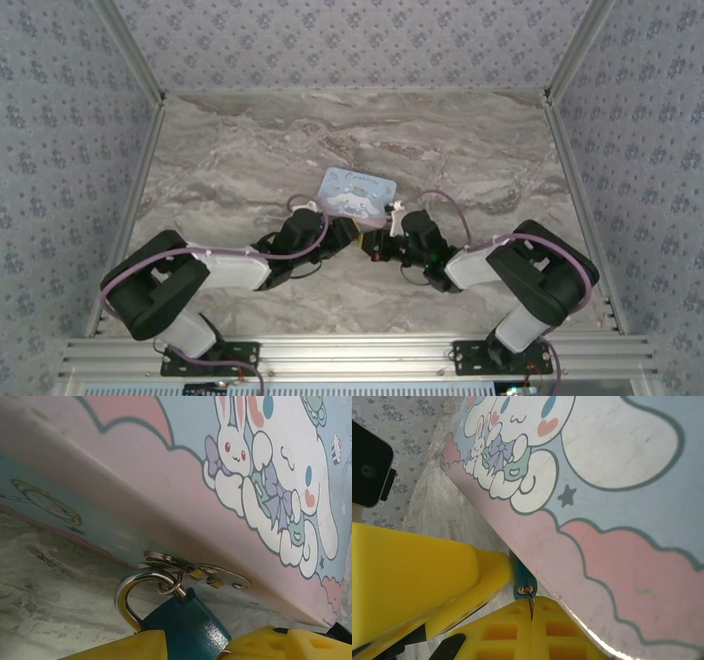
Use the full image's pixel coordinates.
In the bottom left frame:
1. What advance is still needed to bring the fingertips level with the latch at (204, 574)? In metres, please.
0.010 metres.
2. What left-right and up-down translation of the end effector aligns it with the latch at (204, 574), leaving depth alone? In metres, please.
0.006 metres left and 0.020 metres up.
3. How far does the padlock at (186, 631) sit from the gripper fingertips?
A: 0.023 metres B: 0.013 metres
B
